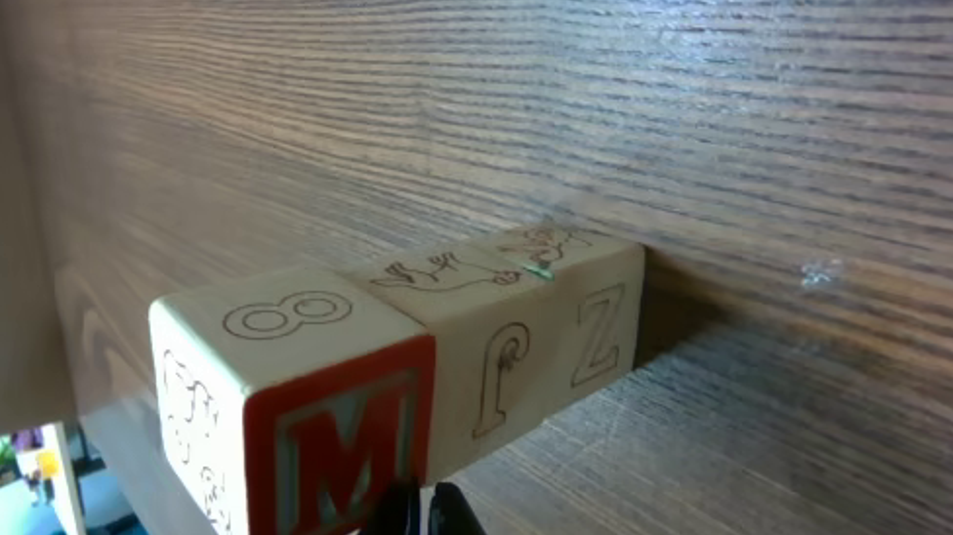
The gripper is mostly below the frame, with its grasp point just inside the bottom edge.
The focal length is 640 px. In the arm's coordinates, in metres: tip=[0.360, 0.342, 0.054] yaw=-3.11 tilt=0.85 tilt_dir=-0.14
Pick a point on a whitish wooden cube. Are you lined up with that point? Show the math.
Whitish wooden cube: pixel (293, 360)
Where the gripper would land, going straight down: (422, 511)
Offset right in the picture ≈ -0.005 m
Offset up in the picture ≈ 0.028 m
Picture right, in the arm's axes = (cos(yaw), sin(yaw)) = (cos(-3.11), sin(-3.11)) = (-1.000, -0.032)
Picture up, in the arm's axes = (-sin(yaw), cos(yaw)) = (0.032, -1.000)
Move = offset right × picture right + offset up × picture up = -0.005 × (-1.000, -0.032) + 0.028 × (0.032, -1.000) = (0.006, -0.028) m
Goal = tip + move = (0.360, 0.342) + (0.006, -0.028) = (0.366, 0.314) m
Length of the move = √(0.006² + (-0.028)²) = 0.029 m
Lined up (within 0.02 m)? 0.029 ≥ 0.02, so no
